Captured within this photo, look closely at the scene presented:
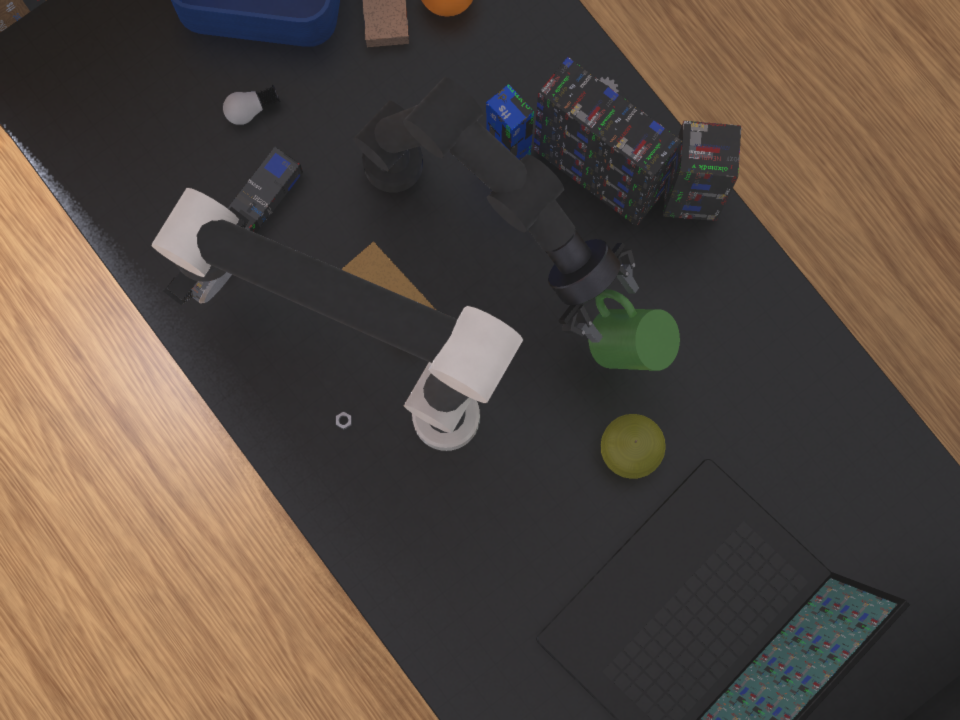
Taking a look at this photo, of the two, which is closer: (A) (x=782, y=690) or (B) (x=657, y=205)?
(A) (x=782, y=690)

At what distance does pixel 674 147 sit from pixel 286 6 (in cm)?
60.9

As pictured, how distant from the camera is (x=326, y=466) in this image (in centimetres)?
219.0

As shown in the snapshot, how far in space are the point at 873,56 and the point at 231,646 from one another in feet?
5.425

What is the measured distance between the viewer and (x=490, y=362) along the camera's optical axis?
1.633 meters

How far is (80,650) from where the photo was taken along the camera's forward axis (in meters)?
3.066

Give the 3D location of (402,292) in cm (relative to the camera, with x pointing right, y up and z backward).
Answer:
(-9.9, 8.7, -217.1)

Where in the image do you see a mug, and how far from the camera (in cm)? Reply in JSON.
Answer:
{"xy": [634, 336], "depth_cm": 199.5}

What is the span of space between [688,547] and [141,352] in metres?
1.379

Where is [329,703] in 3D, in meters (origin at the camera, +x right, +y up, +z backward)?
(-0.271, -0.618, -3.046)

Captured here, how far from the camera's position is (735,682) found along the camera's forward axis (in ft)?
6.929

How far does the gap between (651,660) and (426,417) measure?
17.14 inches

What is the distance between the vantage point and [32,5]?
2300 millimetres

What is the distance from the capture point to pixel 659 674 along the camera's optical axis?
6.974 ft

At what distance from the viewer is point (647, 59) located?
327.6cm

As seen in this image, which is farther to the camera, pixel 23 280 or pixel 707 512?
pixel 23 280

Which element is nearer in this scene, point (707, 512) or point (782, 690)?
point (782, 690)

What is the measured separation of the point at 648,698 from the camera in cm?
212.0
